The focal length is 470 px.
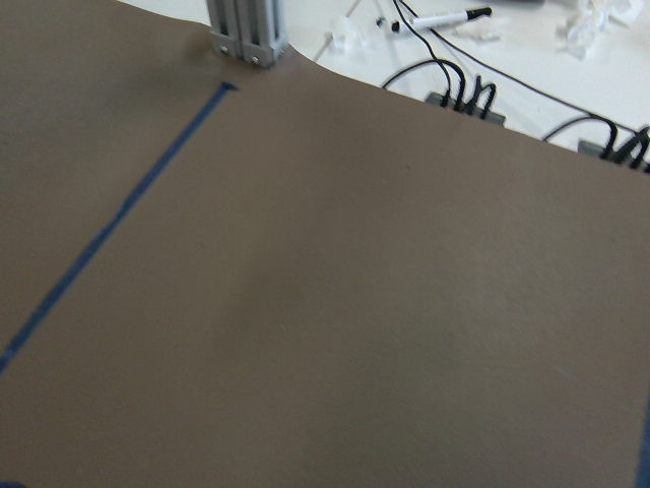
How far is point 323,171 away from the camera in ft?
1.26

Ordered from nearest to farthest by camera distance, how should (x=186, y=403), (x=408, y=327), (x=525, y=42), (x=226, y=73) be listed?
(x=186, y=403), (x=408, y=327), (x=226, y=73), (x=525, y=42)

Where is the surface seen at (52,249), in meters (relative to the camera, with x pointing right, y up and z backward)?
(-0.207, -0.005, -0.354)

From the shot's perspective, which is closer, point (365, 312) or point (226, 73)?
point (365, 312)

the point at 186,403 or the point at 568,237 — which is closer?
the point at 186,403

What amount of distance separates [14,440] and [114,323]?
3.56 inches

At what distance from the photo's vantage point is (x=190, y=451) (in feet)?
0.95

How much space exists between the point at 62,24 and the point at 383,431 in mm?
480

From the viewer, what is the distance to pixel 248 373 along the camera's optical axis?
0.31 metres

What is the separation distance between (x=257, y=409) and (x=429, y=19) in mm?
509

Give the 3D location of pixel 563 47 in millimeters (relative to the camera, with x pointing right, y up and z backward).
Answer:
(292, 241, -579)

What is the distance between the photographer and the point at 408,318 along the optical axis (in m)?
0.33

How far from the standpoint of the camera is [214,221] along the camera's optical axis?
364mm

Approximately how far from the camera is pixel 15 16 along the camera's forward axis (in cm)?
47.2

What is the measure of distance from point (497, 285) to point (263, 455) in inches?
7.73

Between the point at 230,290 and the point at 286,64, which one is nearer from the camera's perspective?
the point at 230,290

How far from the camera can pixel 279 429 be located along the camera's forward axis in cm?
29.6

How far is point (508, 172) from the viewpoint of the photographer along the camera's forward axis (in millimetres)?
381

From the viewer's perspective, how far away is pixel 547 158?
1.269ft

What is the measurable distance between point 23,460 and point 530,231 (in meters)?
0.38

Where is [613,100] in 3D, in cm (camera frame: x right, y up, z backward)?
(33.1, 16.4, -53.9)

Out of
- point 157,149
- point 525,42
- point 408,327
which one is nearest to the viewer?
point 408,327

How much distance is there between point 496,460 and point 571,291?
5.12 inches
